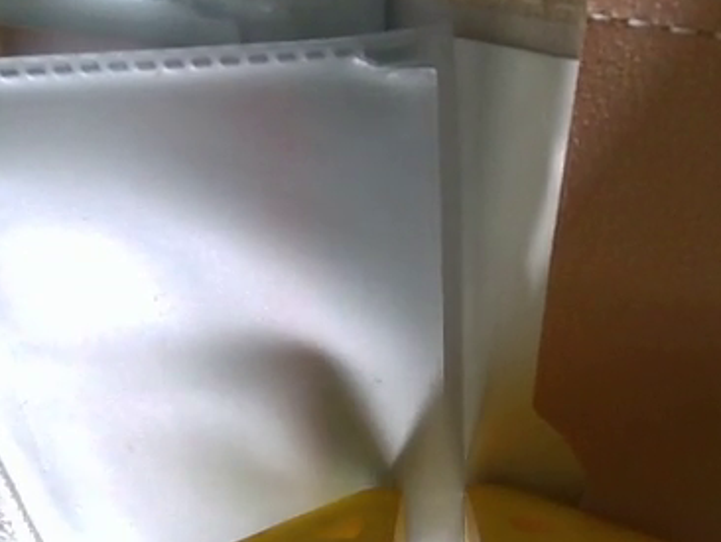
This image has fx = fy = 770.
the spot at (x=20, y=91) distance from viewpoint (meters) = 0.090
further back: the spot at (x=643, y=517) or the spot at (x=62, y=489) = spot at (x=62, y=489)
direct distance the spot at (x=20, y=91)–the spot at (x=643, y=517) (meters) = 0.084
